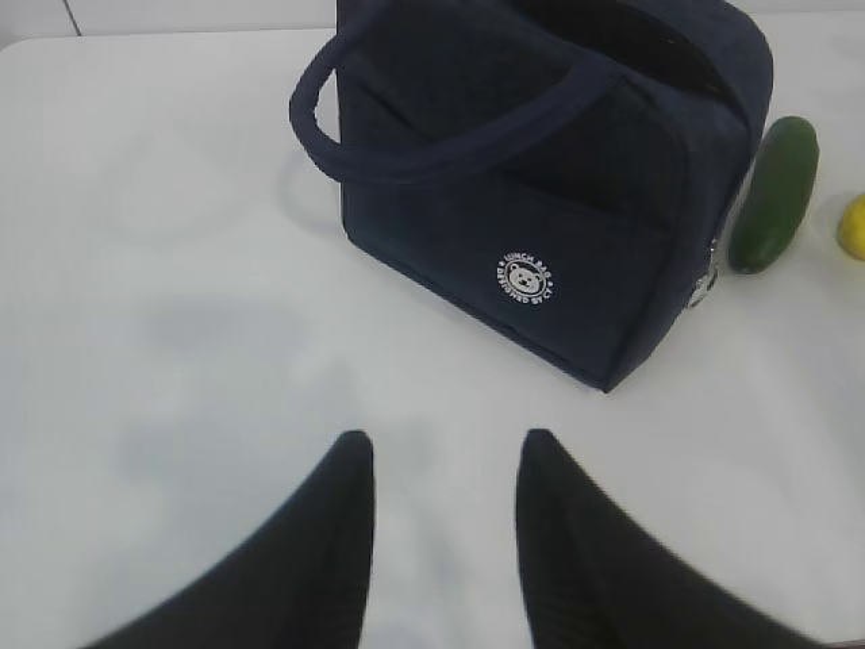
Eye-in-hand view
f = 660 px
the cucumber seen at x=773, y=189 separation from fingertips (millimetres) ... 400
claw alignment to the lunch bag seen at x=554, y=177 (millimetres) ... right 53 and up 16
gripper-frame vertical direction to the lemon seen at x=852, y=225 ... down
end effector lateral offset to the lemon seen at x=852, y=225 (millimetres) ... right 273
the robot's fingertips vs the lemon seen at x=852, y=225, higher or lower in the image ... lower
